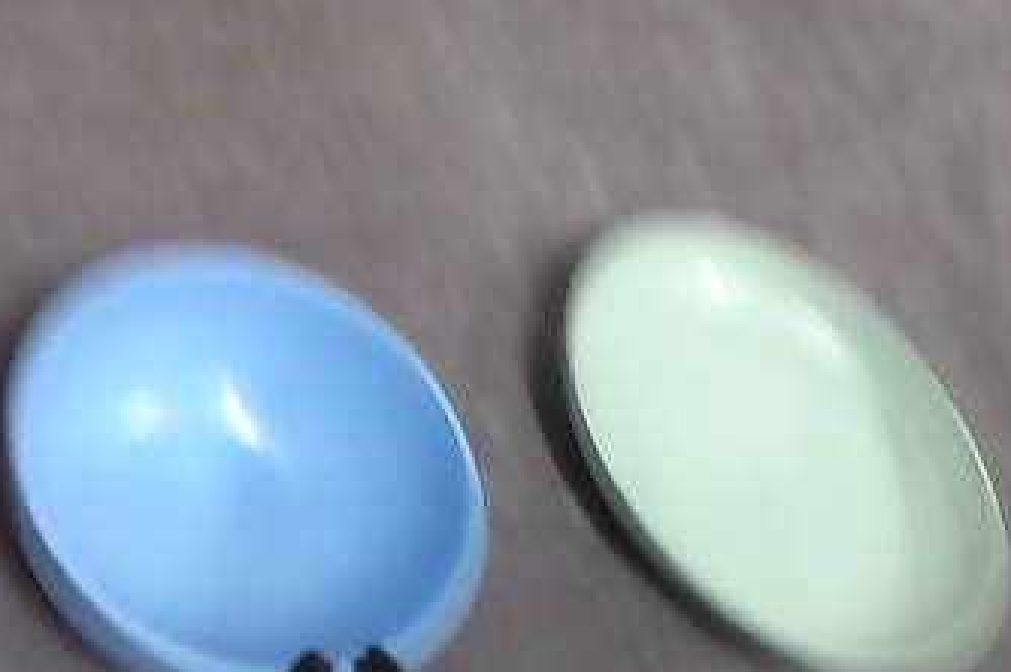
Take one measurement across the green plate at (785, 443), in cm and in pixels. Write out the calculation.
True span ≈ 20.7 cm
Edges: (581, 254), (982, 655)
Span in the image = √((982 − 581)² + (655 − 254)²) = 567 px
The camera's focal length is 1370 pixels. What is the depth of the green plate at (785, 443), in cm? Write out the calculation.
Distance = focal length × true span / span in the image = 1370 × 20.7 / 567 = 50.0 cm
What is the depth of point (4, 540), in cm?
38.6
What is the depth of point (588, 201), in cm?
59.3
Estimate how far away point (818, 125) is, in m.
0.716
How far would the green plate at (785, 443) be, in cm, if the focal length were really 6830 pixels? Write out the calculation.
Distance = focal length × true span / span in the image = 6830 × 20.7 / 567 = 249.3 cm
